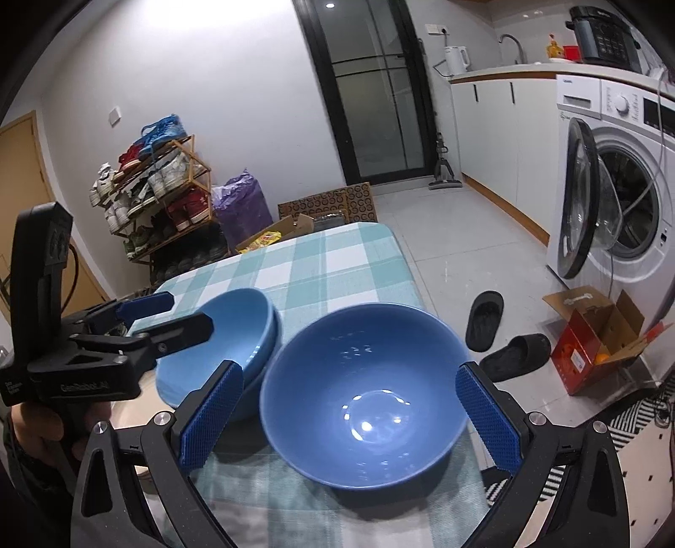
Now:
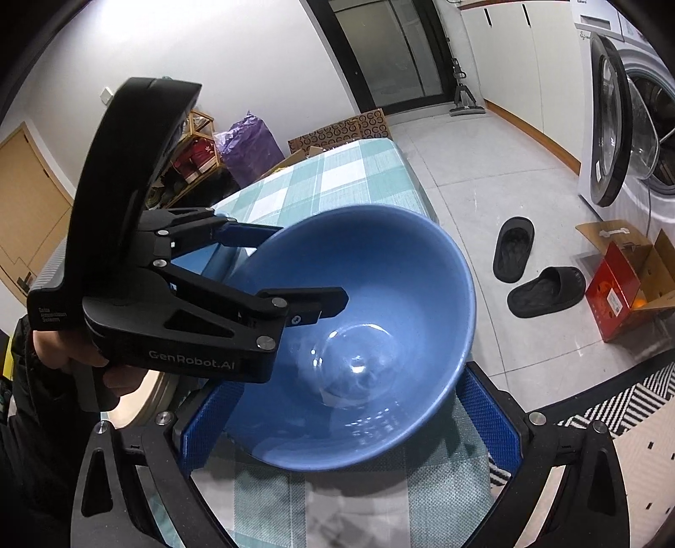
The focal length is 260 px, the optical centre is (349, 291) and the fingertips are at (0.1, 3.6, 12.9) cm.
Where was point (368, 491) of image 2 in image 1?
[393, 515]
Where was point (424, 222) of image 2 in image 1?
[427, 316]
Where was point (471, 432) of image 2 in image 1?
[470, 466]
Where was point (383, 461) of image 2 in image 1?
[404, 492]
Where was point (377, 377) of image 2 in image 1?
[394, 431]
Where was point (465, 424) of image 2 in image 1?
[465, 460]
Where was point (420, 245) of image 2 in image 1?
[423, 333]
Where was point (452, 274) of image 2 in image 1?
[451, 352]
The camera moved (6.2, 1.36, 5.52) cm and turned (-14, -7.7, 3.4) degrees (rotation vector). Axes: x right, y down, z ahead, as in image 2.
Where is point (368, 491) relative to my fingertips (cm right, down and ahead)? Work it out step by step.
Same point in image 1: (393, 515)
Lens distortion: too large to triangulate
Depth by eye ≈ 14.1 cm
Right of the camera ≈ 1.3 cm
Down from the camera ≈ 14.0 cm
Offset = (right, down, depth) - fingertips = (1.3, 14.0, 14.1) - (0.1, 3.6, 12.9) = (1.2, 10.4, 1.2) cm
Between the fingers? no
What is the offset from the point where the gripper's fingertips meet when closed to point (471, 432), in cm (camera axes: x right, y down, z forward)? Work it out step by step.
Same point in image 1: (470, 466)
Lens distortion: too large to triangulate
Depth by eye ≈ 14.2 cm
Right of the camera ≈ 8.1 cm
Down from the camera ≈ 9.5 cm
Offset = (right, down, depth) - fingertips = (8.1, 9.5, 14.2) - (0.1, 3.6, 12.9) = (8.0, 5.9, 1.3) cm
Between the fingers? no
